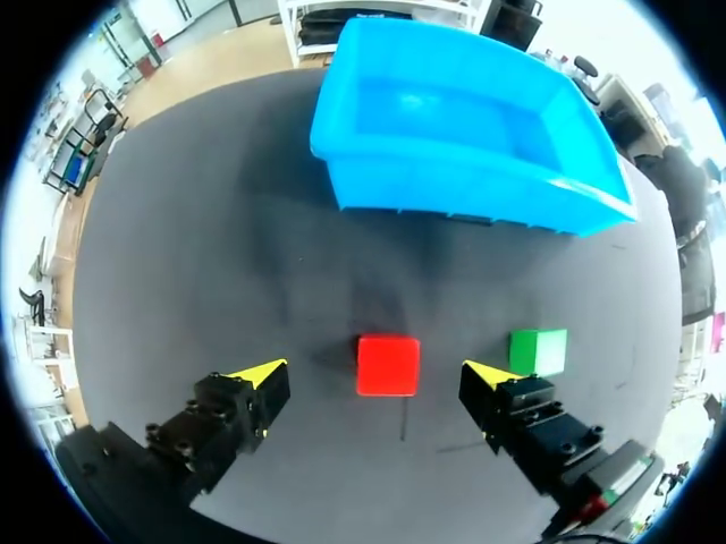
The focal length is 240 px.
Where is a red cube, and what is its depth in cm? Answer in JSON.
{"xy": [388, 365], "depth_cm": 10.7}
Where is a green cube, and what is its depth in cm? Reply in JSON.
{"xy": [539, 353], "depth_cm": 11.2}
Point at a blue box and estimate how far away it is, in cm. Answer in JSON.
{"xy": [454, 187], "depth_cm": 11.3}
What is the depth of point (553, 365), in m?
0.111
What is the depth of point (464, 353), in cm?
13.9
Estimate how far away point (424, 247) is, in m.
0.149
